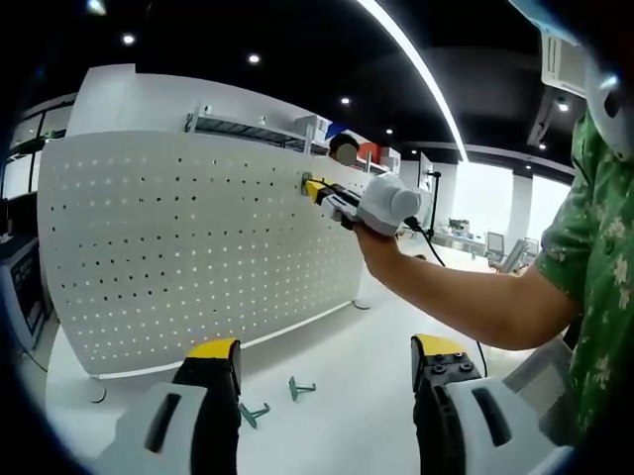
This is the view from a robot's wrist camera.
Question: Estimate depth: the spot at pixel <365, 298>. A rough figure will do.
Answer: About 25 in

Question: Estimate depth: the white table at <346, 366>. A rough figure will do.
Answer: About 14 in

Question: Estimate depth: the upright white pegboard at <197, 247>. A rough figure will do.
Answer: About 10 in

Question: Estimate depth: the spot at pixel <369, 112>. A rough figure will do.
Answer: About 133 in

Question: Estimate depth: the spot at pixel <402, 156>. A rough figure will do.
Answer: About 204 in

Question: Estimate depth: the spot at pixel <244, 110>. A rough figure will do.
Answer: About 93 in

